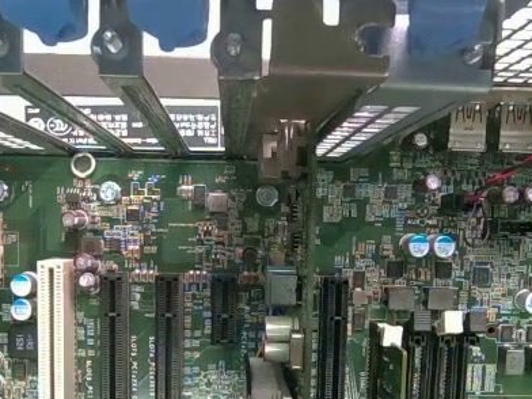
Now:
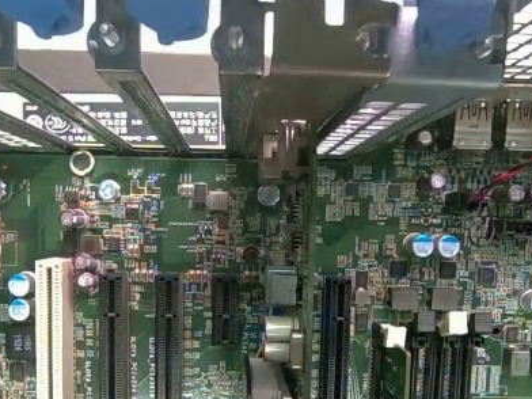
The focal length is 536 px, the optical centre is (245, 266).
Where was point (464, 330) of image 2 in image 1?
[460, 329]
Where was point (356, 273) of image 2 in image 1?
[353, 273]
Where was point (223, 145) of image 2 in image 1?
[222, 147]
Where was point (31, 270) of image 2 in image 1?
[33, 271]
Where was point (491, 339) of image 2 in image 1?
[486, 338]
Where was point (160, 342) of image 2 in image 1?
[160, 341]
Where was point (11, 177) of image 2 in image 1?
[13, 178]
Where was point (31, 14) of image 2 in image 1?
[38, 22]
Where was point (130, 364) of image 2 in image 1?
[131, 363]
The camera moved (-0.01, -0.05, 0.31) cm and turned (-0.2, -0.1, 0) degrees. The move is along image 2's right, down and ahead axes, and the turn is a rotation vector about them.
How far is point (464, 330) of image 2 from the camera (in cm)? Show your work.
Match in image 1: (460, 329)
Lens distortion: small
Corrected for the turn = (460, 329) rotated by (0.2, 0.1, 0) degrees = (461, 327)
Disparity in x = 461 − 464 = -3 px, too small to triangulate
Depth ≈ 18.5 cm
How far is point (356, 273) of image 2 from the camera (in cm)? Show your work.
Match in image 1: (353, 273)
Lens distortion: small
Corrected for the turn = (353, 273) rotated by (0.2, 0.1, 0) degrees = (354, 271)
Disparity in x = 354 − 356 = -2 px, too small to triangulate
Depth ≈ 20.0 cm
